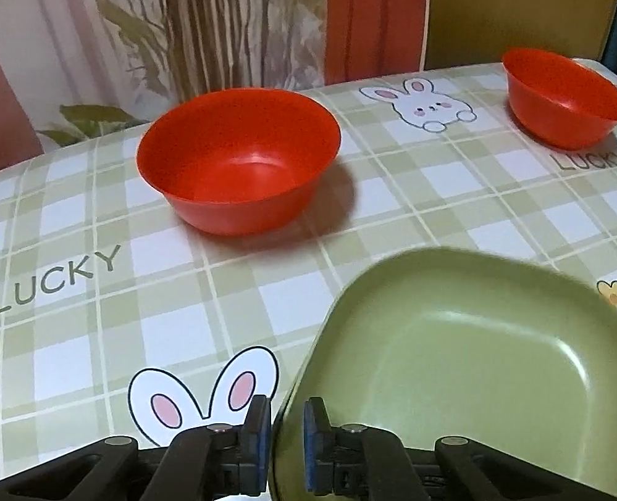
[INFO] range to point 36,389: 191 millimetres
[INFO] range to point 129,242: 253 millimetres
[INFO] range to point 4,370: 197 millimetres
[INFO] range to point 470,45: 419 millimetres
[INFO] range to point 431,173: 291 millimetres
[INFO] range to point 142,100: 369 millimetres
